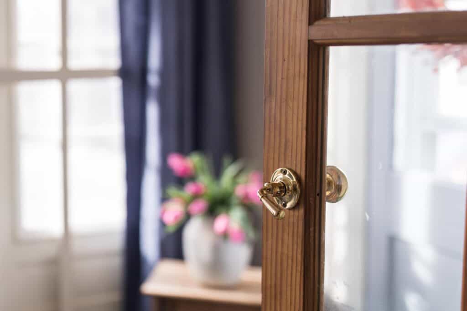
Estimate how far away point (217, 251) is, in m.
2.02
